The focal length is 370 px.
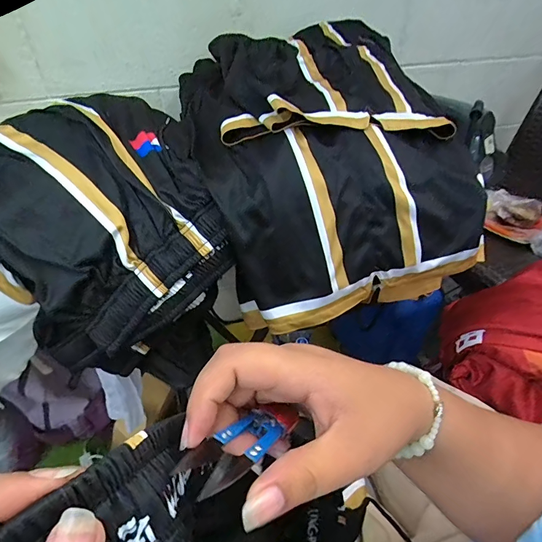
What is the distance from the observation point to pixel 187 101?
1.973ft

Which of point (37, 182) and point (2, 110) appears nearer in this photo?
point (37, 182)

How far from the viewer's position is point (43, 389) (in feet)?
2.686

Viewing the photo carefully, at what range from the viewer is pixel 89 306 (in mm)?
404

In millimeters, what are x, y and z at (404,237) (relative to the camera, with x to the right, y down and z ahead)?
(167, -42, 470)

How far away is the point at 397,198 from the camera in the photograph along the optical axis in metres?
0.458

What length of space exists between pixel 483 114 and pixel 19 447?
120.0 centimetres

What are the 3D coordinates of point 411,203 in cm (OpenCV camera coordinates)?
(17.2, -8.3, 45.9)

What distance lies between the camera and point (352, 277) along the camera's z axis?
0.462m

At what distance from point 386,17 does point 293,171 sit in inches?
30.92

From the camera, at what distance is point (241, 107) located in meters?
0.475

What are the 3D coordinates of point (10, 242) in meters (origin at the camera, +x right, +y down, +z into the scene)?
(-0.261, -0.029, 0.375)

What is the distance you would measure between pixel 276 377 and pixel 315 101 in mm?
406

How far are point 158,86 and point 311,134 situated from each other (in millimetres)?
490

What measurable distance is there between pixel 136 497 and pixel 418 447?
162 mm

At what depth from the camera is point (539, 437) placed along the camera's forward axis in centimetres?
27.4

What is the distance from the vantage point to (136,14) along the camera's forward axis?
700 millimetres

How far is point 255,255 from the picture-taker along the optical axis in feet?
1.437

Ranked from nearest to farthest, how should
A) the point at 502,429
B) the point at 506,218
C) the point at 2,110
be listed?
the point at 502,429
the point at 2,110
the point at 506,218

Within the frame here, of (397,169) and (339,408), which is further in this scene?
(397,169)

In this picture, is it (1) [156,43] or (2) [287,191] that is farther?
(1) [156,43]

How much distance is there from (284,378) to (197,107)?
1.639 ft

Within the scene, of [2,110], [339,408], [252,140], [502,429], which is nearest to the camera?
[339,408]
